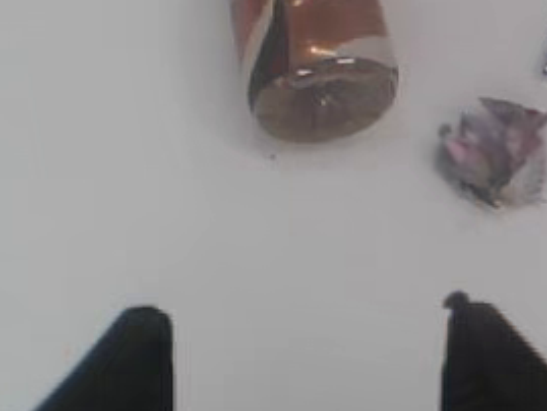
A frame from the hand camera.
### Straight-line distance, the surface at (513, 74) to the surface at (261, 92)? Use a full sentence.
The real-world distance between the surface at (513, 74) and the surface at (261, 92) is approximately 12.1 cm.

### Straight-line distance, the surface at (220, 157) to the surface at (153, 141)? Use a full sentence.
The real-world distance between the surface at (220, 157) and the surface at (153, 141) is approximately 2.7 cm.

### Straight-line distance, the surface at (503, 220) to the surface at (125, 163)? Use a full sentence.
The real-world distance between the surface at (503, 220) and the surface at (125, 163) is approximately 14.7 cm.

### Estimate how far from the lens the surface at (261, 92) is. Use a full sentence.
The camera depth at the surface at (261, 92) is 35.4 cm.

